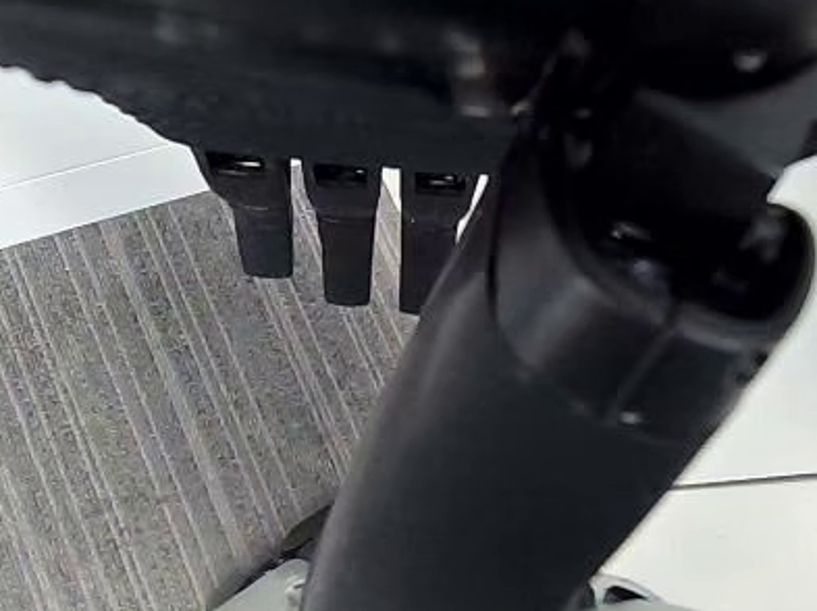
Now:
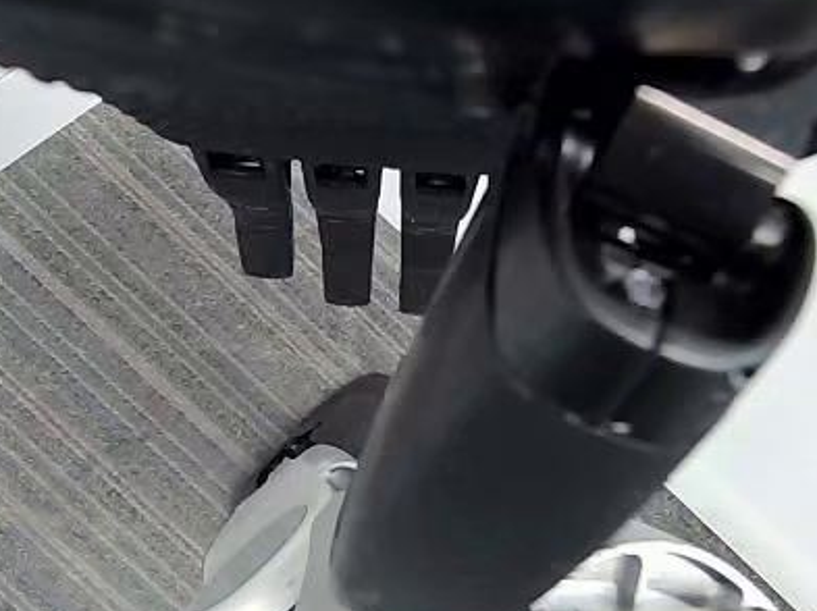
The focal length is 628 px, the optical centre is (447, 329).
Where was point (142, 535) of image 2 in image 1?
[119, 595]
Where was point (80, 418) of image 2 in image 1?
[113, 459]
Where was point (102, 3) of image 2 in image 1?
on the gripper
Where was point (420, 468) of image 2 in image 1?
on the gripper
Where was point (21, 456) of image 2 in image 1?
[47, 475]
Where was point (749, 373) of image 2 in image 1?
on the gripper
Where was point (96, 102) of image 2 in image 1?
hidden
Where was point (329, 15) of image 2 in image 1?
on the gripper
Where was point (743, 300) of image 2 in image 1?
on the gripper
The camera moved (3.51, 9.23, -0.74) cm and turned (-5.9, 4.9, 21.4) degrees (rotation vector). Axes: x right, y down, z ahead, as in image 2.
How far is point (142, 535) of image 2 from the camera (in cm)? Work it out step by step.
Same point in image 1: (119, 595)
Lens distortion: small
Corrected for the turn = (119, 595) rotated by (5.9, -4.9, -21.4) degrees = (176, 641)
Parallax in y = 641 - 535 = 106 px
Pixels from centre = 641 - 329 = 312 px
Depth = (focal length * move down - pixels from centre * move ahead) / parallax = (628 * 9.23 - 312 * (-0.74)) / 106 = (5796.44 - (-230.88)) / 106 = 6027.32 / 106 = 56.9 cm
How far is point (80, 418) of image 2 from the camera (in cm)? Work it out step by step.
Same point in image 1: (113, 459)
Lens distortion: small
Corrected for the turn = (113, 459) rotated by (5.9, -4.9, -21.4) degrees = (113, 523)
Parallax in y = 523 - 418 = 105 px
Pixels from centre = 523 - 329 = 194 px
Depth = (focal length * move down - pixels from centre * move ahead) / parallax = (628 * 9.23 - 194 * (-0.74)) / 105 = (5796.44 - (-143.56)) / 105 = 5940 / 105 = 56.6 cm
